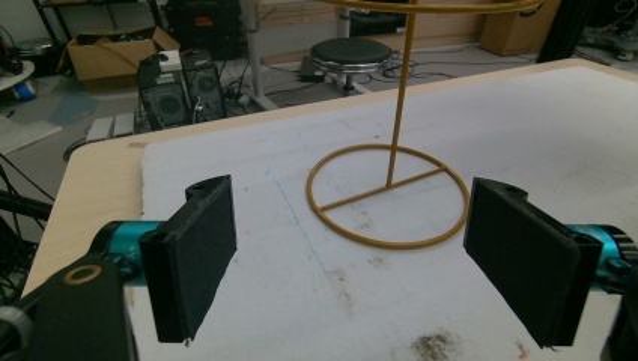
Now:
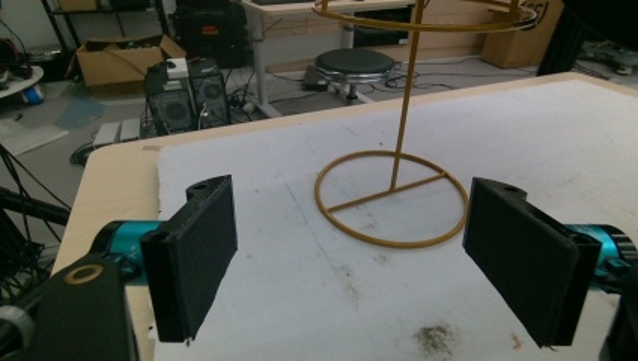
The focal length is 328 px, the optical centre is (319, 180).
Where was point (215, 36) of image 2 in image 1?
[209, 28]
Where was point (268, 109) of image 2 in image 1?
[264, 101]
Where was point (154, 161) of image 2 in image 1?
[138, 159]
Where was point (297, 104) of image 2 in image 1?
[293, 96]
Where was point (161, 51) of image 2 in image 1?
[154, 44]
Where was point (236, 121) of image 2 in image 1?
[232, 113]
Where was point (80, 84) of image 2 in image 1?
[72, 79]
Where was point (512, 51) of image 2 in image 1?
[511, 39]
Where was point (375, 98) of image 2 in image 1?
[372, 88]
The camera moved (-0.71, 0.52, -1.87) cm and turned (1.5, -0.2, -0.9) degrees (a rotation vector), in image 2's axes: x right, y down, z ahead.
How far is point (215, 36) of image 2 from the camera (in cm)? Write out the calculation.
Same point in image 1: (209, 28)
Lens distortion: small
Corrected for the turn = (209, 28) rotated by (-1.5, 0.2, 0.9) degrees = (214, 37)
Shift in x = 214 - 215 = -1 px, too small to triangulate
Depth ~ 256.2 cm
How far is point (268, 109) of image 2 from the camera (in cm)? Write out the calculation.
Same point in image 1: (264, 101)
Lens distortion: small
Corrected for the turn = (264, 101) rotated by (-1.5, 0.2, 0.9) degrees = (267, 109)
Shift in x = 267 - 268 = -1 px, too small to triangulate
Depth ~ 192.5 cm
